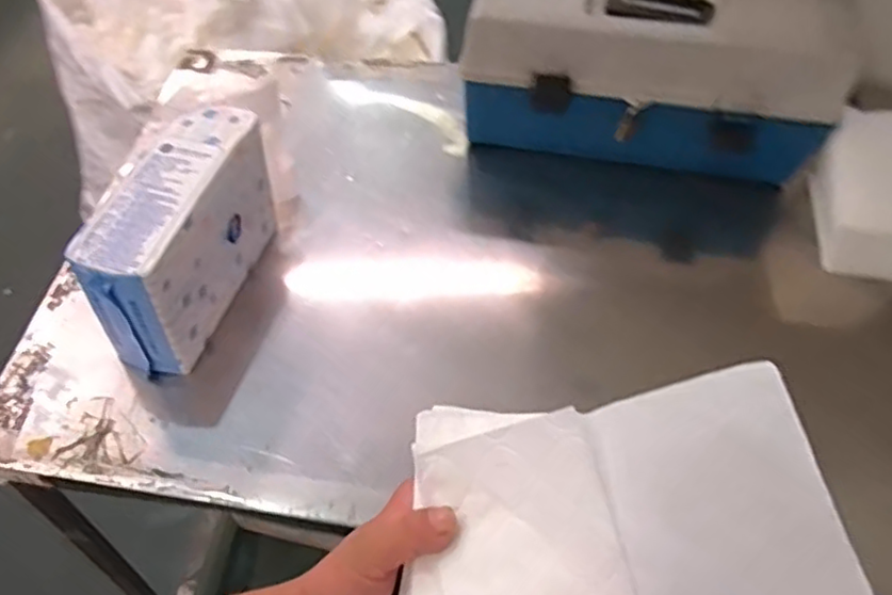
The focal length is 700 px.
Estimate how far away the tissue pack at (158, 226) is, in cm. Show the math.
Edges: (257, 116), (114, 351)
Physical span: about 29.4 cm
Span in pixels = sqrt((257 - 114)^2 + (351 - 116)^2) = 275 px
Distance = focal length * physical span / span in pixels = 700 * 29.4 / 275 = 74.8 cm
